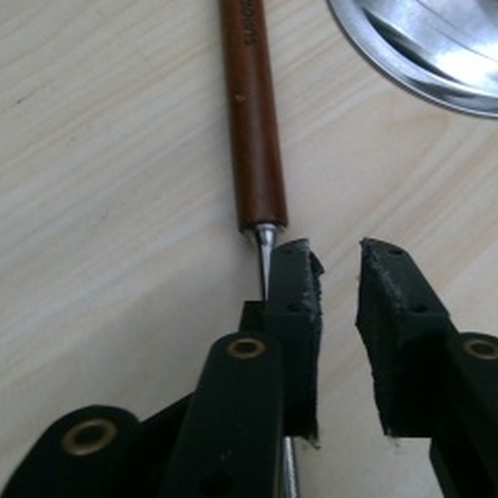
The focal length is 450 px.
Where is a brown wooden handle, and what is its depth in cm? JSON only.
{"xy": [262, 204], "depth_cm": 15.5}
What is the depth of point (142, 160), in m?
0.167
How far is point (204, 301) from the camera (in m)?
0.157
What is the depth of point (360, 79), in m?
0.184
